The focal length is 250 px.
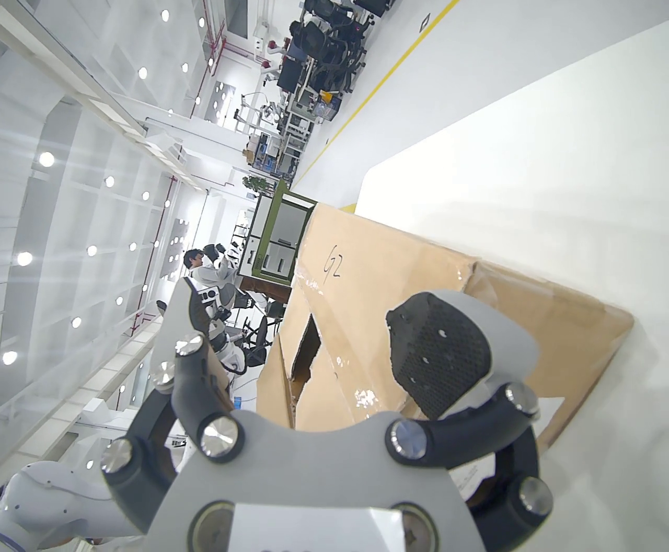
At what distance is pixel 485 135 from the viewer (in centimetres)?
30.6

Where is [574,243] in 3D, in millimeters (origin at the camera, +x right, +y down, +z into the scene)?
(212, -22, 190)

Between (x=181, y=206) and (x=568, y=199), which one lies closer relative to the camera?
(x=568, y=199)

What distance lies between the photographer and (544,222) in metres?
0.216

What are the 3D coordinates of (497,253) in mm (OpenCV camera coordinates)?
(191, -17, 258)

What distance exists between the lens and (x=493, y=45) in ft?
3.767

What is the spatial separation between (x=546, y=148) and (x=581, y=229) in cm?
9.4

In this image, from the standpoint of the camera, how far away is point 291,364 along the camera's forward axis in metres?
0.342

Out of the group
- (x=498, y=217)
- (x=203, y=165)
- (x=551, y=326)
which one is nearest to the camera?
(x=551, y=326)

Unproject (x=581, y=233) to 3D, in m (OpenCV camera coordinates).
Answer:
(0.215, -0.029, 0.185)

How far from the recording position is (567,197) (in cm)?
20.0

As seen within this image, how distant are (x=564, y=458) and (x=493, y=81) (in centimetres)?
155.4

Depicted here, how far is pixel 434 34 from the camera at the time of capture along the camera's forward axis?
5.789 feet

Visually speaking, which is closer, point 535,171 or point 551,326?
point 551,326

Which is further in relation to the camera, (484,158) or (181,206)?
(181,206)

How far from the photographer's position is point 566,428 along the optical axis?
0.168 metres

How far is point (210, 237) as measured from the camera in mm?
5833

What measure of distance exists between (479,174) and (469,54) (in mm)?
1651

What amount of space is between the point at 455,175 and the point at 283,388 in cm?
38.3

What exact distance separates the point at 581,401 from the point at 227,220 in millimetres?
6223

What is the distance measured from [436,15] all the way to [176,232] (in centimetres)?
587.7

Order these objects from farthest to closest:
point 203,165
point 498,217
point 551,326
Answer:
1. point 203,165
2. point 498,217
3. point 551,326

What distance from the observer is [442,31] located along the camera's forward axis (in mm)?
1666
